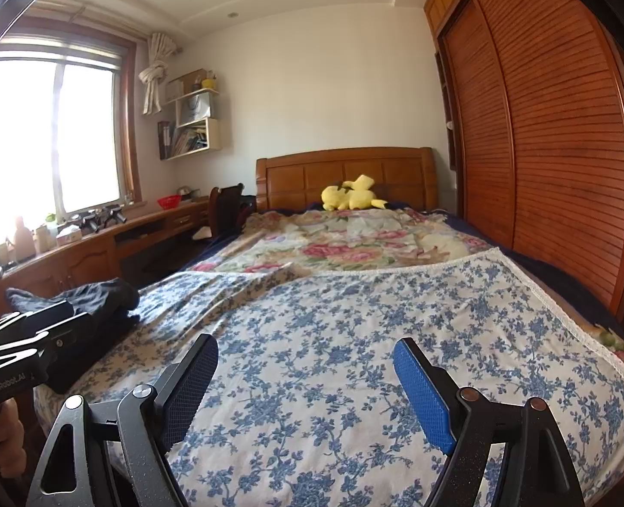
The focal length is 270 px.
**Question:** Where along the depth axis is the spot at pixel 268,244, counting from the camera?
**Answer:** ~56.2 in

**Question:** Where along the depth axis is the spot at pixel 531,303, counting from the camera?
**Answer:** ~19.2 in

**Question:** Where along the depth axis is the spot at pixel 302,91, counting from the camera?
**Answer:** ~76.9 in

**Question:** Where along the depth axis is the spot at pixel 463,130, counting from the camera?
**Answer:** ~55.9 in

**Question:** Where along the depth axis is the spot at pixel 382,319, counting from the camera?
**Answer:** ~24.1 in

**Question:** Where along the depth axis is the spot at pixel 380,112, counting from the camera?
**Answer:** ~75.0 in

